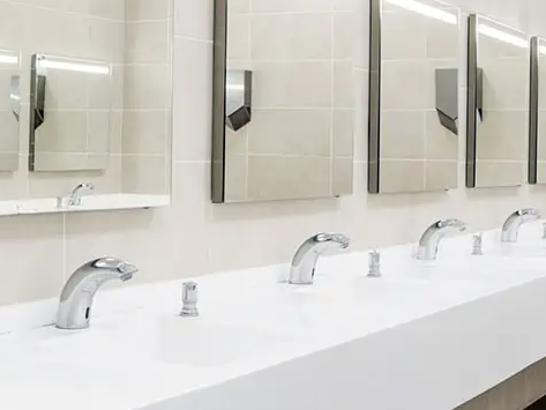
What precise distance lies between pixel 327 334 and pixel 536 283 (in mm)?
1104

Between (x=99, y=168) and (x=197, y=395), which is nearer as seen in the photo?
(x=197, y=395)

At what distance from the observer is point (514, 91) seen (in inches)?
187

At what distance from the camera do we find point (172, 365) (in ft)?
6.22

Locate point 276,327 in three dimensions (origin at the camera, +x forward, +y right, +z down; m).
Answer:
(2.27, 0.01, 0.24)

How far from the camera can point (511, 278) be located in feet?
9.81

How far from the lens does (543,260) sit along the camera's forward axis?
139 inches

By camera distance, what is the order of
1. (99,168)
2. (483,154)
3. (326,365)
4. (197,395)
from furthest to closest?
(483,154) > (99,168) > (326,365) > (197,395)

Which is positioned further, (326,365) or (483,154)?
(483,154)

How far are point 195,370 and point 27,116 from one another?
26.9 inches

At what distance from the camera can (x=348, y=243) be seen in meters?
2.89

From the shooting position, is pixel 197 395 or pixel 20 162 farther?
pixel 20 162

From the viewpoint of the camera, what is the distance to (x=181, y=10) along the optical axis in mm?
2622

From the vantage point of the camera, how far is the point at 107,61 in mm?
2357

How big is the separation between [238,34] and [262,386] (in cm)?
122

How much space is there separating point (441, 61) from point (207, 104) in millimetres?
1504

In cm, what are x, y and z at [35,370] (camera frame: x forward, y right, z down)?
(184, -38, 27)

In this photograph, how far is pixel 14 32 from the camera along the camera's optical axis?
211cm

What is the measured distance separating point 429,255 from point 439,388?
1.15 meters

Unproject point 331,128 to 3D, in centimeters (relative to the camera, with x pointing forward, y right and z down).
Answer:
(323, 17, -22)

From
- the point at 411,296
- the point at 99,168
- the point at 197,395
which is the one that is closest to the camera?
the point at 197,395

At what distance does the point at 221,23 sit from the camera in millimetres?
2727

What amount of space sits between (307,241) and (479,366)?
21.1 inches
